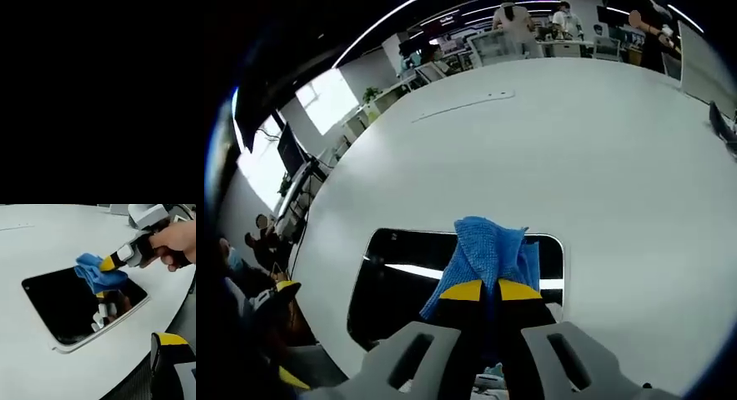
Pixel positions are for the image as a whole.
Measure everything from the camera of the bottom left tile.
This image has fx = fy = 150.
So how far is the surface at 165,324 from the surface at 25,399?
The distance is about 28.1 centimeters.
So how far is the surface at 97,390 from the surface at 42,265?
That's roughly 28.8 centimeters.
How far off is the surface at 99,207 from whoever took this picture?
121.6 centimeters, roughly.
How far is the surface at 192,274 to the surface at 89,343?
Around 57.0 centimeters.
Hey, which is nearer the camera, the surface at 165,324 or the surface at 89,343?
The surface at 89,343, I think.
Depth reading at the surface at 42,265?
Its depth is about 32.2 centimeters.
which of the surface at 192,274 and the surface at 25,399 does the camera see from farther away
The surface at 192,274 is further away.
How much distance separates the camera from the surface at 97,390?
Looks like 16.7 centimeters.
